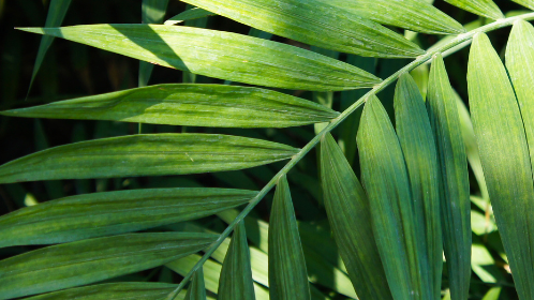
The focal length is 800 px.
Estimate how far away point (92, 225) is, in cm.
52.4
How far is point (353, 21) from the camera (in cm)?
57.1
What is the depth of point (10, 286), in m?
0.506
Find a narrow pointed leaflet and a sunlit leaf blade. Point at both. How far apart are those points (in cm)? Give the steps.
Narrow pointed leaflet: at (506, 171), depth ≈ 55.0 cm
Sunlit leaf blade: at (221, 56), depth ≈ 53.6 cm
Difference in the image plane ≈ 21.0 cm
Depth difference = 55.0 - 53.6 = 1.4 cm
Total distance = sqrt(difference in the image plane^2 + depth difference^2) = sqrt(21.0^2 + 1.4^2) = 21.0 cm
